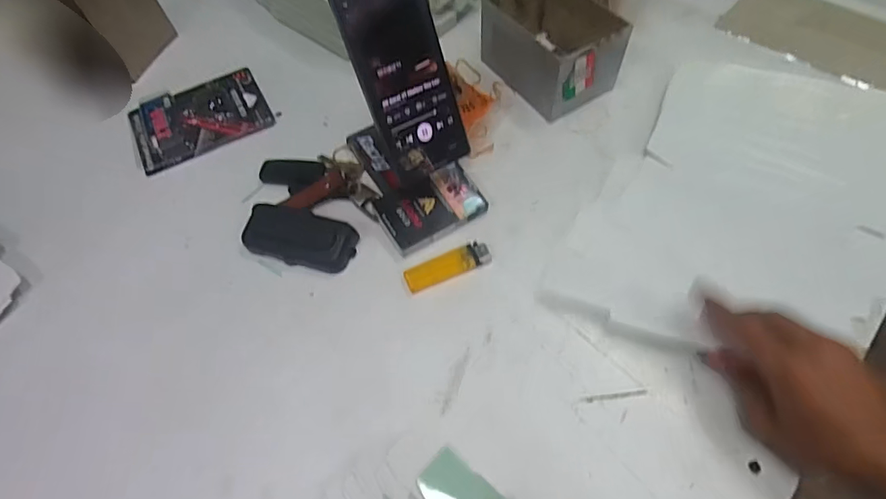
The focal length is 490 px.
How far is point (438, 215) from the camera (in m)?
0.46
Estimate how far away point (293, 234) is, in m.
0.46
